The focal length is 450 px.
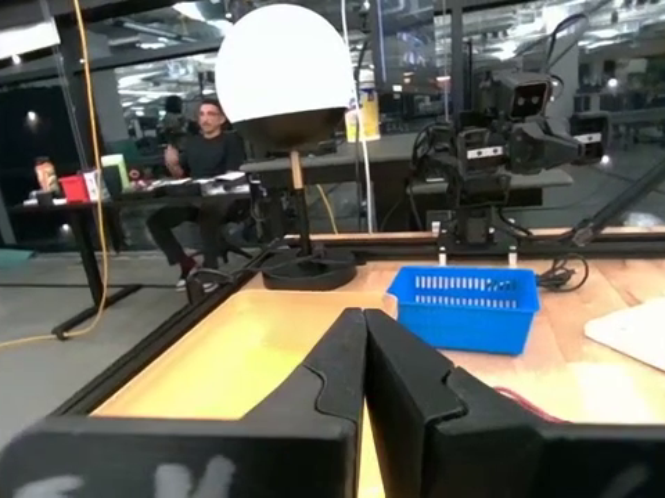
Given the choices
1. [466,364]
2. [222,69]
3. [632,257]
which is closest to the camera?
[466,364]

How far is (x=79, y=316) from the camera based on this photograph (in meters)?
2.85

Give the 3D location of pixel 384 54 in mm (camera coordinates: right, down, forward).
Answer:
(111, -420, 972)

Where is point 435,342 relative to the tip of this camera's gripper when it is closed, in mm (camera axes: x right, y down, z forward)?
(103, 79, 369)

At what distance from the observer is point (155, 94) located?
3.78 meters

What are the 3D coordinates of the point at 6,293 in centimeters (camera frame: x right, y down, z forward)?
(-262.2, 36.1, 347.1)

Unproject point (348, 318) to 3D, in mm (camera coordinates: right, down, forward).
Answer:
(3, 15, 99)

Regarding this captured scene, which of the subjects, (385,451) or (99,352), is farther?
(99,352)

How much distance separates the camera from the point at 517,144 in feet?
1.76

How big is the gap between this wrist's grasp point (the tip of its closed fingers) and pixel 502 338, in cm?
38.5

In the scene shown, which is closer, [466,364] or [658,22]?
[466,364]

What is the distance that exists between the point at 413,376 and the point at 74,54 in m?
4.48

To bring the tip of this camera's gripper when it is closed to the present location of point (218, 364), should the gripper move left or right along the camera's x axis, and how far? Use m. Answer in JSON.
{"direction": "left", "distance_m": 0.126}

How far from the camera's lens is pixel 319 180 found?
1.14 meters

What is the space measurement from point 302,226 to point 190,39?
354.0 cm

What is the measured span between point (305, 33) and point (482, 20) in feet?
9.68

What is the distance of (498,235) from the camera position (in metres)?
0.76

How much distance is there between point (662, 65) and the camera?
10.791ft

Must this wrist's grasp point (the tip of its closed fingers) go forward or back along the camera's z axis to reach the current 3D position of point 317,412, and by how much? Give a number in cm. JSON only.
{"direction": "back", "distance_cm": 5.1}

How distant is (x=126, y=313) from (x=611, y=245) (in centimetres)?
284.0

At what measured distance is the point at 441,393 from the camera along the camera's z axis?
0.216 ft

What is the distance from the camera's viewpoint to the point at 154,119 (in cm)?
383.0

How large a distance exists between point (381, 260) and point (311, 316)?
0.31 meters

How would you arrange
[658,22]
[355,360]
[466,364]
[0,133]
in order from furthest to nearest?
[0,133], [658,22], [466,364], [355,360]

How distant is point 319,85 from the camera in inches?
23.97

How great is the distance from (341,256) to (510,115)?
31.9 cm

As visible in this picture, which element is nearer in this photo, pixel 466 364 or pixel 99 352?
pixel 466 364
